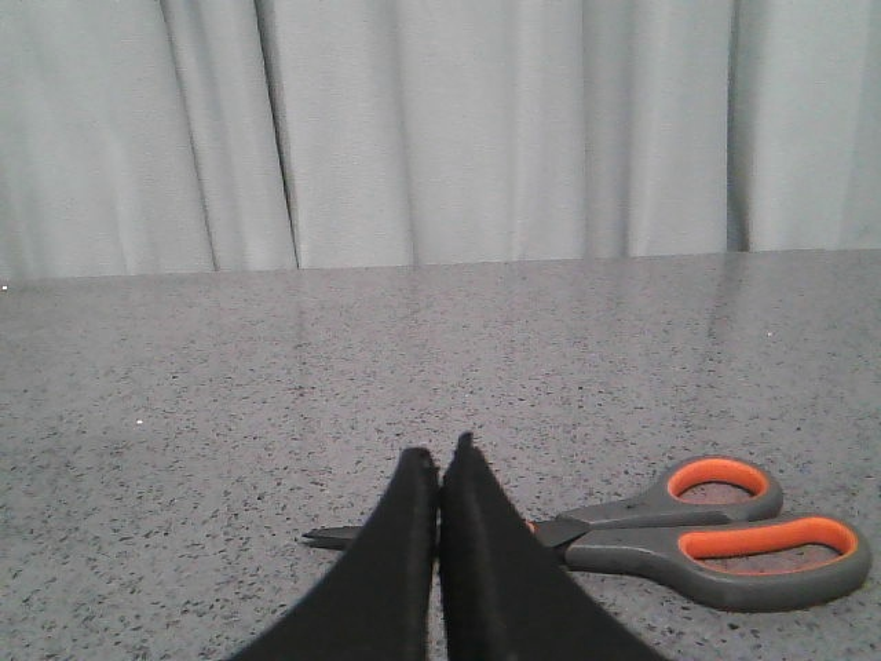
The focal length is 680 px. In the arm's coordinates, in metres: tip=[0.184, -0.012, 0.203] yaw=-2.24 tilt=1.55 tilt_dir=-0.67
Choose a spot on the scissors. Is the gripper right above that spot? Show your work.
Scissors: at (658, 536)
Where the gripper would land: below the picture
Offset right in the picture ≈ 0.077 m
Offset up in the picture ≈ 0.099 m
Picture right, in the arm's axes = (cos(yaw), sin(yaw)) = (cos(-2.24), sin(-2.24)) = (-0.620, -0.784)
Picture up, in the arm's axes = (-sin(yaw), cos(yaw)) = (0.784, -0.620)
Move = offset right × picture right + offset up × picture up = 0.077 × (-0.620, -0.784) + 0.099 × (0.784, -0.620) = (0.030, -0.122) m
Goal = tip + move = (0.184, -0.012) + (0.030, -0.122) = (0.214, -0.134) m
Length of the move = √(0.030² + (-0.122)²) = 0.126 m
Lined up (within 0.02 m)? 0.126 ≥ 0.02, so no
